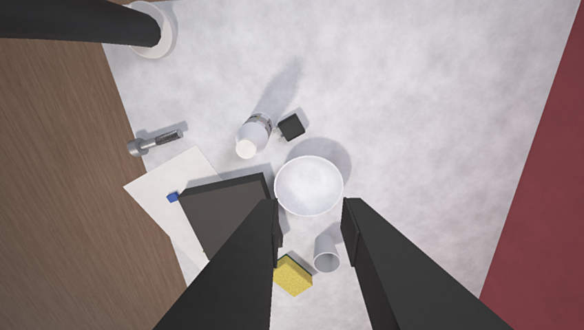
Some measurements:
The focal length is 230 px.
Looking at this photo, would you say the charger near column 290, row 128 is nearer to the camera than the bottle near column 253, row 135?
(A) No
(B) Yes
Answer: A
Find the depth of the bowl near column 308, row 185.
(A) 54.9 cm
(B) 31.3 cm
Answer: A
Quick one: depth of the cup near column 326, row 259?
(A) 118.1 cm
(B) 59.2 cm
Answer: B
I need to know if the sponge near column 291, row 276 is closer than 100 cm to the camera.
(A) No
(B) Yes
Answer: B
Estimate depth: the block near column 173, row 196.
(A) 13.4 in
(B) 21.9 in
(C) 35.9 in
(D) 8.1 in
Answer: B
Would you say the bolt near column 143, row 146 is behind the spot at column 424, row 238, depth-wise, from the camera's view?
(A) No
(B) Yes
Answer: A
